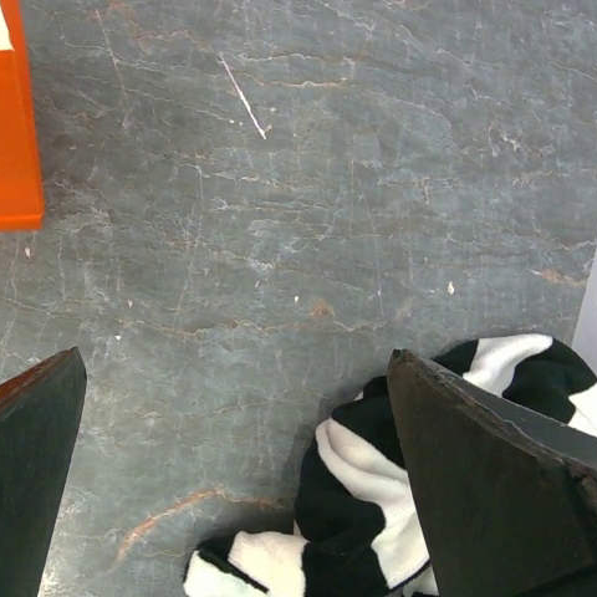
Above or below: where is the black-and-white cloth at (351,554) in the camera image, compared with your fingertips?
Below

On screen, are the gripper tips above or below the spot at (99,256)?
Below

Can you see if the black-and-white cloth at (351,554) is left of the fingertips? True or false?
False

